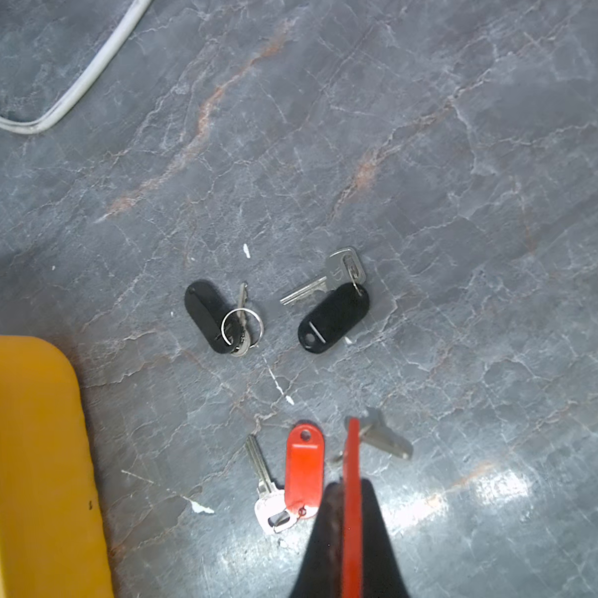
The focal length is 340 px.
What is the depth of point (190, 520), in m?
0.21
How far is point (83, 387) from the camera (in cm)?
22.5
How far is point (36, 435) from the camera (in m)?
0.18
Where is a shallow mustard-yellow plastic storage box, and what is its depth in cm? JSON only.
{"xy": [4, 536], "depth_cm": 15.6}
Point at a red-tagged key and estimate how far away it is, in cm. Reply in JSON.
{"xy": [306, 439], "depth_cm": 19.7}
